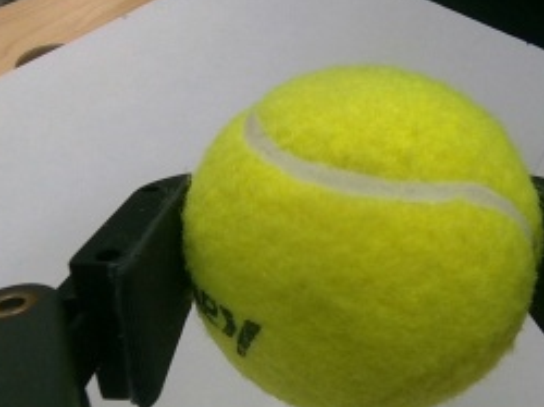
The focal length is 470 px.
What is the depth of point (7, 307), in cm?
7.3
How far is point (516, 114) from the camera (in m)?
0.33
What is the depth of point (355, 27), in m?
0.37
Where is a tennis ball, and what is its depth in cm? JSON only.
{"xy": [364, 216], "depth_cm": 7.3}
